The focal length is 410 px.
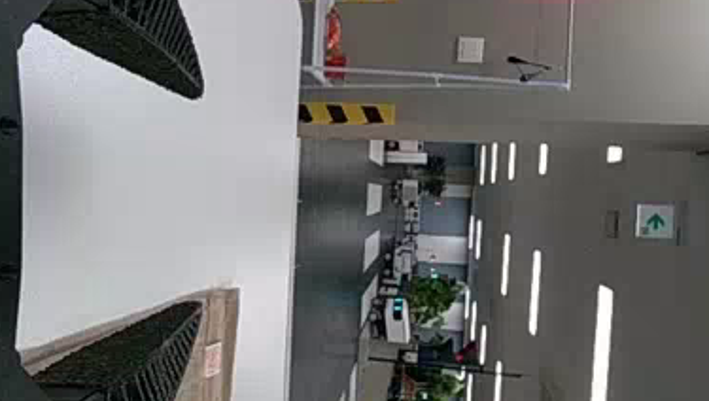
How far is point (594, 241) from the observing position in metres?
4.137

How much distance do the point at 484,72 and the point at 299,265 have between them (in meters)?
2.156

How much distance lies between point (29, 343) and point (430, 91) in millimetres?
2007

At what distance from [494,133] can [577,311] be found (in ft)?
10.518

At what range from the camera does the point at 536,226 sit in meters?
6.511

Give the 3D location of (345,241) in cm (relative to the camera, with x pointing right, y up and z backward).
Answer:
(-11.6, -52.1, -526.0)

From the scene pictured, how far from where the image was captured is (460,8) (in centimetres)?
202.9

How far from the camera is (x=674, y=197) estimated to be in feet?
9.170

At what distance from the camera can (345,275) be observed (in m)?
5.369

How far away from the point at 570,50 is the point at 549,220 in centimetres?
451.1

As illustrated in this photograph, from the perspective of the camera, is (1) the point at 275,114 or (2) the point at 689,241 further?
(2) the point at 689,241

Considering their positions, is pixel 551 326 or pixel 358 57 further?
pixel 551 326

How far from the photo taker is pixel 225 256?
1.321ft

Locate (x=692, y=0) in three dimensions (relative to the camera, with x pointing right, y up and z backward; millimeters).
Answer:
(1563, 922, -1828)

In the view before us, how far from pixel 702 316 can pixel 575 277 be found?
224.9cm

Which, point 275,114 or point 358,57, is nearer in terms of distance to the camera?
point 275,114

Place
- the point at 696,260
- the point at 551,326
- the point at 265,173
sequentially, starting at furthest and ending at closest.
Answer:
the point at 551,326
the point at 696,260
the point at 265,173

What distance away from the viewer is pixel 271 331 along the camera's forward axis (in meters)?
0.519

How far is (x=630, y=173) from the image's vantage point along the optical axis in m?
3.446

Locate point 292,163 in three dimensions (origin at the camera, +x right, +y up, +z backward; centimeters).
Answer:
(-8.4, 5.0, -55.9)

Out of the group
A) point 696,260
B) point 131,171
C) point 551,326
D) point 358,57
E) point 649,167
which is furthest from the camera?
point 551,326

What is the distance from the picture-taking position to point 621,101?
1.878 meters

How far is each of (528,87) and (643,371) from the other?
258.4 centimetres
